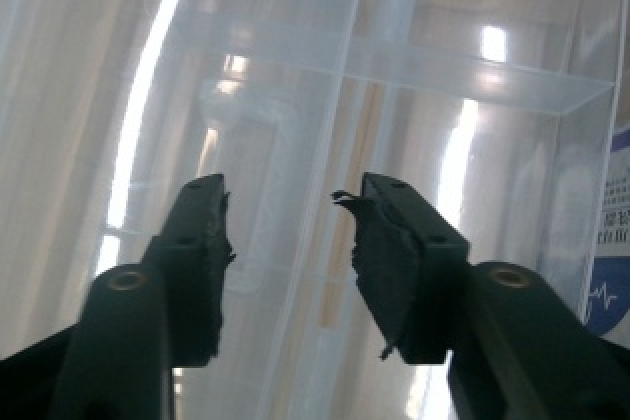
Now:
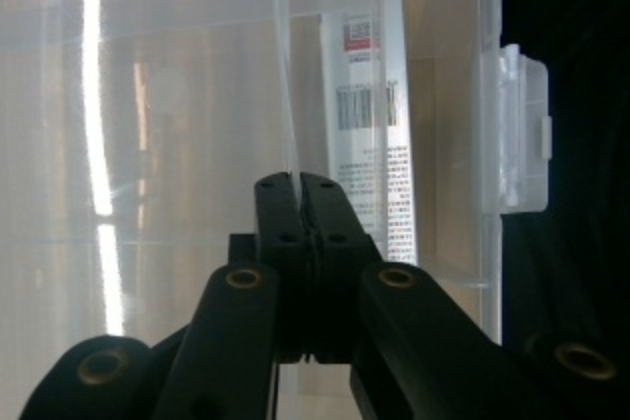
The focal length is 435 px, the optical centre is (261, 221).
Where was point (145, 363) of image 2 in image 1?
on the gripper
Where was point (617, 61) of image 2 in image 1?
out of view
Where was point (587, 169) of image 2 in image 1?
out of view
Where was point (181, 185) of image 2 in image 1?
hidden
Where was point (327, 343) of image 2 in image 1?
on the gripper
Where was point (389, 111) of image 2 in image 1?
out of view
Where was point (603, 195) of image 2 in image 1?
out of view
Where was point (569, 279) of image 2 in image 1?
out of view
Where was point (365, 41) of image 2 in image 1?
out of view
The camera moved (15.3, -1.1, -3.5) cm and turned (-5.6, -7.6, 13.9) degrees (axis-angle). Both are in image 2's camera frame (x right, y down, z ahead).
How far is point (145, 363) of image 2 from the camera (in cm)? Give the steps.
In image 1: it moves with the camera, so can't triangulate
Estimated depth ≈ 6.1 cm
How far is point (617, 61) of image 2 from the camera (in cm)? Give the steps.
In image 1: out of view, so can't triangulate
Estimated depth ≈ 26.1 cm
